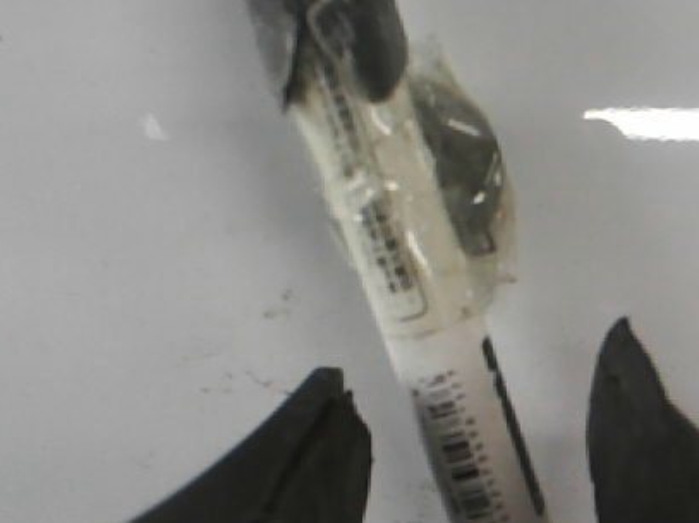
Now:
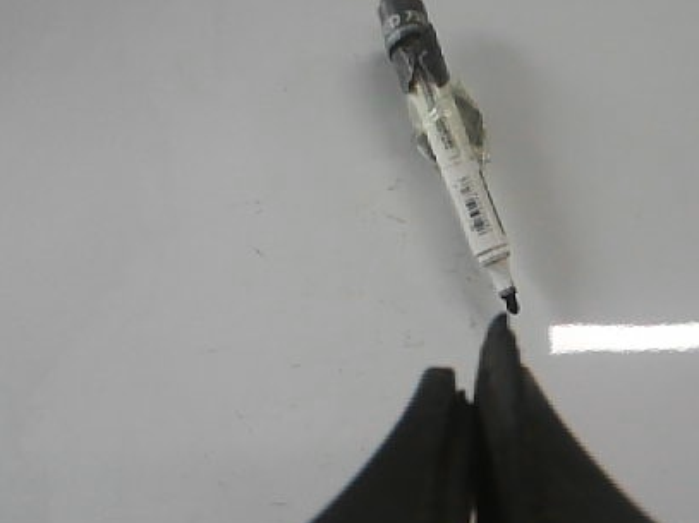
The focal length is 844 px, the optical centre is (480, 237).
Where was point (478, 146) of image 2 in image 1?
[485, 256]
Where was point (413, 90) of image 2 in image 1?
[299, 101]
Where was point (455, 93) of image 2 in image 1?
[427, 103]
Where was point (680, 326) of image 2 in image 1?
out of view
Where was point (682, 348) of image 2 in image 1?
out of view
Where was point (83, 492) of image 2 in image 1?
out of view
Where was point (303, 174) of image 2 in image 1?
[50, 263]
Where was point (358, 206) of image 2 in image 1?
[186, 354]
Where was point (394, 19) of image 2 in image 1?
out of view
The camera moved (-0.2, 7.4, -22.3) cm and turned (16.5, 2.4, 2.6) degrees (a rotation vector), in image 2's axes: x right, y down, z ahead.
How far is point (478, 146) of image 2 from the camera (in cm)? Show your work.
Same point in image 1: (485, 256)
Lens distortion: small
With the camera's turn undone = (485, 256) rotated by (-16.5, -2.4, -2.6) degrees = (455, 508)
Shift in y = 508 − 146 = 362 px
Pixels from centre = 508 − 237 = 271 px
Depth = (focal length × move down − pixels from centre × move ahead) ÷ shift = (844 × 7.4 − 271 × (-22.3)) ÷ 362 = (6245.6 − (-6043.3)) ÷ 362 = 12288.9 ÷ 362 = 33.9 cm
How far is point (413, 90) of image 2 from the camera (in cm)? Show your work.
Same point in image 1: (299, 101)
Lens distortion: small
With the camera's turn undone = (299, 101) rotated by (-16.5, -2.4, -2.6) degrees = (262, 355)
Shift in y = 355 − 90 = 265 px
Pixels from centre = 355 − 237 = 118 px
Depth = (focal length × move down − pixels from centre × move ahead) ÷ shift = (844 × 7.4 − 118 × (-22.3)) ÷ 265 = (6245.6 − (-2631.4)) ÷ 265 = 8877 ÷ 265 = 33.5 cm
